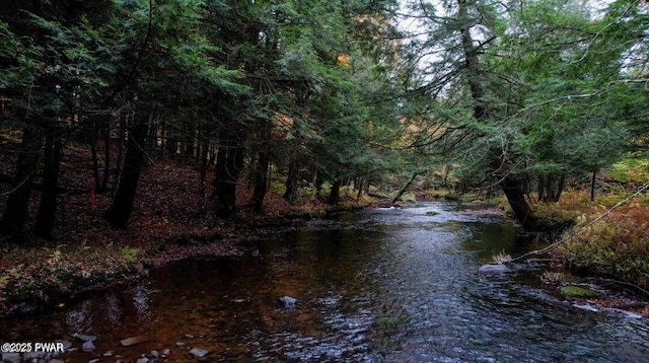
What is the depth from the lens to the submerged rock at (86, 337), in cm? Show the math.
Edges: (73, 336), (96, 339)
Physical span across the line of sight ≈ 34.5 cm
Span in pixels = √((96 − 73)² + (339 − 336)²) = 23 px
Focal length ≈ 340 px
Distance = focal length × physical span ÷ span in pixels = 340 × 34.5 ÷ 23 = 510.0 cm
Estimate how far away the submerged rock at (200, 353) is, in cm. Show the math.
Edges: (189, 350), (207, 354)
Physical span across the line of sight ≈ 25.7 cm
Span in pixels = √((207 − 189)² + (354 − 350)²) = 18 px
Distance = focal length × physical span ÷ span in pixels = 340 × 25.7 ÷ 18 = 485.4 cm
